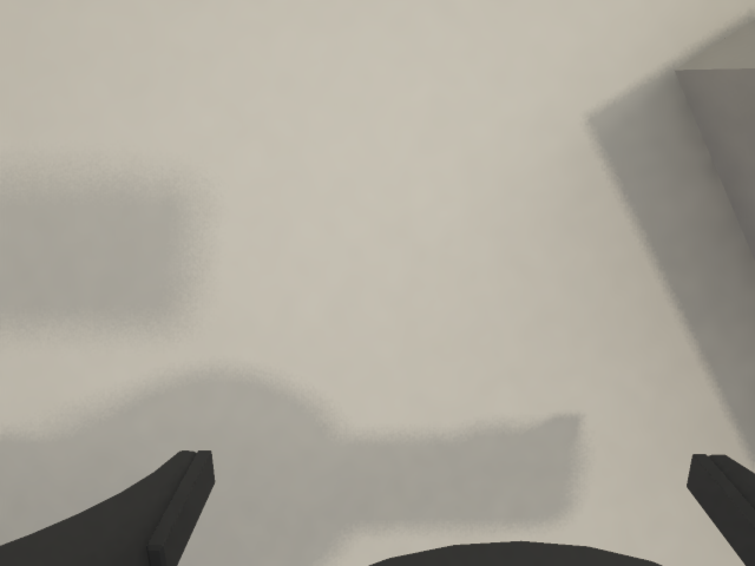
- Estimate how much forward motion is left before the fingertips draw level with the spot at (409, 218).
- Roughly 0.022 m.
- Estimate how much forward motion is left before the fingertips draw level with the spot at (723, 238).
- Roughly 0.026 m.
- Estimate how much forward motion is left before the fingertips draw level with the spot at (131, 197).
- Roughly 0.018 m.
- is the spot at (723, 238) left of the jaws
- Nope.
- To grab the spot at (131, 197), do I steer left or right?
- Left.
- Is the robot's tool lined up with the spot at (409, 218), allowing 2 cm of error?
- Nope.
